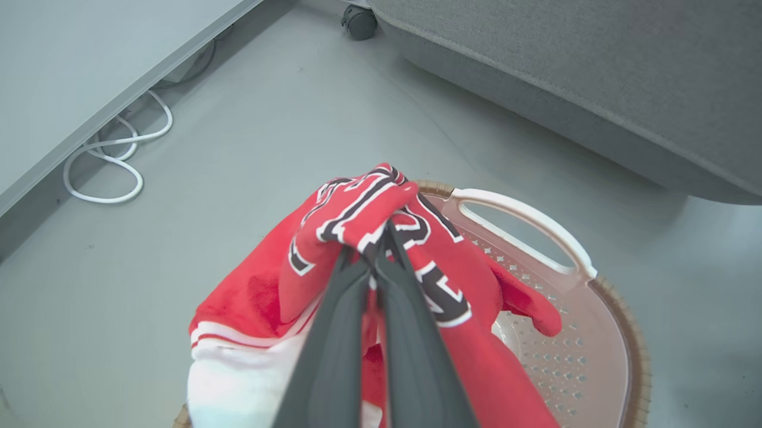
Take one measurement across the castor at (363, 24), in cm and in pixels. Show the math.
Real size ≈ 6.5 cm
Edge pixels: (342, 18), (376, 28)
Size in the image = √((376 − 342)² + (28 − 18)²) = 35 px
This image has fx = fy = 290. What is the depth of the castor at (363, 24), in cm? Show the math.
Distance = focal length × real size ÷ size in the image = 290 × 6.5 ÷ 35 = 53.9 cm
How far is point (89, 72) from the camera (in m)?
0.363
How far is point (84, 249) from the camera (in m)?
0.382
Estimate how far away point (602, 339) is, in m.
0.195
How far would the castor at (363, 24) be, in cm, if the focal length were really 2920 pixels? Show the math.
Distance = focal length × real size ÷ size in the image = 2920 × 6.5 ÷ 35 = 542.3 cm
